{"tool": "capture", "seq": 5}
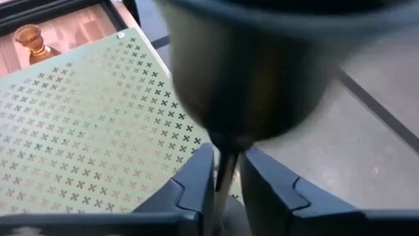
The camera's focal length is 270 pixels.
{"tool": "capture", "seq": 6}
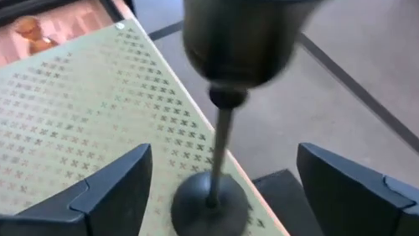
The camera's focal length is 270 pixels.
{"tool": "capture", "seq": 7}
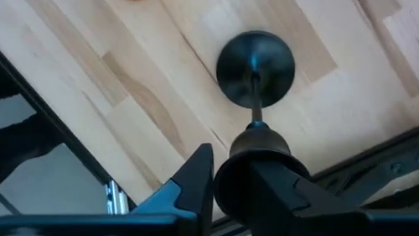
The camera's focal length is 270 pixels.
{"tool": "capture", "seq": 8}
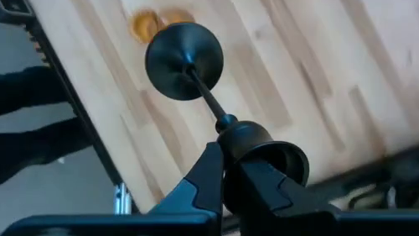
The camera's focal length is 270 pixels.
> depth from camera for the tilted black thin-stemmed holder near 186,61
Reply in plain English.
The tilted black thin-stemmed holder near 186,61 is at a depth of 214 millimeters.
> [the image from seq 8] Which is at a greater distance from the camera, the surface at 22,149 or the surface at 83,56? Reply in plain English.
Looking at the surface at 22,149 and the surface at 83,56, the one further back is the surface at 22,149.
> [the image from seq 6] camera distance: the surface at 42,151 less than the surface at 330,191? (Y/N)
N.
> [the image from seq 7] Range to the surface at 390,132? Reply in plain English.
The camera is separated from the surface at 390,132 by 241 millimeters.
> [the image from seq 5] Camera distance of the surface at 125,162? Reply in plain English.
From the lens, the surface at 125,162 is about 251 millimeters away.
